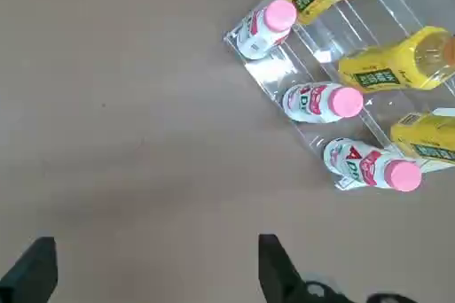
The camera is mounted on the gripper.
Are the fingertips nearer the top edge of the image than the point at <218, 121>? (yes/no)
No
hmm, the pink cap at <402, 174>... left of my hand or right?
Right
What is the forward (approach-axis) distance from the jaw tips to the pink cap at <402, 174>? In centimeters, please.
27.2 cm
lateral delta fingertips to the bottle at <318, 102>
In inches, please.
7.8 in to the right
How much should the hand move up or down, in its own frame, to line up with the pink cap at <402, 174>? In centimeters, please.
4.8 cm down
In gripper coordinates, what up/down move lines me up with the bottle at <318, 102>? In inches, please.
1.5 in up
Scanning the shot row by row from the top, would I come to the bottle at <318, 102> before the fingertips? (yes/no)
Yes
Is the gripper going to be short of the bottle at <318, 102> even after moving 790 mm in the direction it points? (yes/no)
No
